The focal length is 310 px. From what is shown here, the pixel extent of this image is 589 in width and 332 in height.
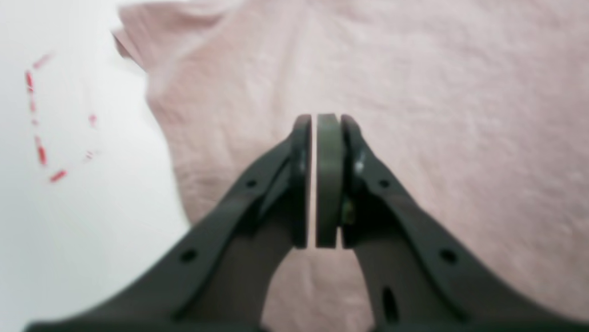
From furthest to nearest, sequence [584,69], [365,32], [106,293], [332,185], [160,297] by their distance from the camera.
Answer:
[106,293], [365,32], [584,69], [332,185], [160,297]

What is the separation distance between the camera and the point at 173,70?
0.292m

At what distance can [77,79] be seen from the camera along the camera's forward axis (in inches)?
13.95

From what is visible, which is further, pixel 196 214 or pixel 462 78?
pixel 196 214

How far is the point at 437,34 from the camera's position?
197 mm

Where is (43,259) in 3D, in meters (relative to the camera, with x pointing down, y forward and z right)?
(0.091, 0.331, -0.247)

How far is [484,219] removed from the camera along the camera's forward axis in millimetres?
172

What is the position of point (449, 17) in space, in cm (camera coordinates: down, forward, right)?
(-9.9, 19.5, 10.4)

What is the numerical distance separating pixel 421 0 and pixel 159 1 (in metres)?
0.255

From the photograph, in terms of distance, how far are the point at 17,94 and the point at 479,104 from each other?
0.510 meters

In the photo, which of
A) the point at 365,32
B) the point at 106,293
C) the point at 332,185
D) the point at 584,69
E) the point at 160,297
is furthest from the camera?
the point at 106,293

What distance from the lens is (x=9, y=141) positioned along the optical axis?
0.396m

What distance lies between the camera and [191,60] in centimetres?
28.5

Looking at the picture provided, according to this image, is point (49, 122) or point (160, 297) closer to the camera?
point (160, 297)

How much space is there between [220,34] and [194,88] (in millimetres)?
53

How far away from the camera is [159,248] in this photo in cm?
26.6

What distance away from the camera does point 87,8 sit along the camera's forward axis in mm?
370

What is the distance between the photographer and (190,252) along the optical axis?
0.068 meters

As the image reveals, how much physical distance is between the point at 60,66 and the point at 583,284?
0.505m

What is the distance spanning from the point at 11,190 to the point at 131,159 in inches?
7.51

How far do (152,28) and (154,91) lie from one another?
7.0 centimetres

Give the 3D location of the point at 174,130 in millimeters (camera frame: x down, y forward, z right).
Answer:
(-32, 281, -104)

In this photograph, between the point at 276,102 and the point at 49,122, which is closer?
the point at 276,102
